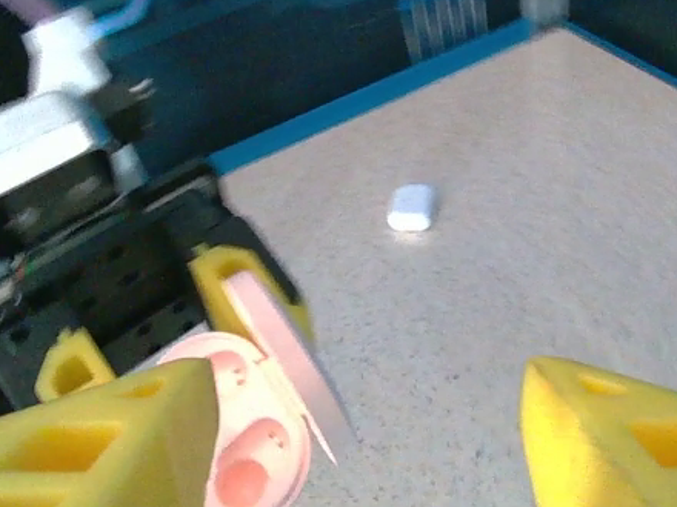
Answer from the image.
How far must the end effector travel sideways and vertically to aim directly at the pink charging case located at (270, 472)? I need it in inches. left: 1.0 / down: 3.1
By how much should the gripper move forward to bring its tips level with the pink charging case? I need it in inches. 1.7
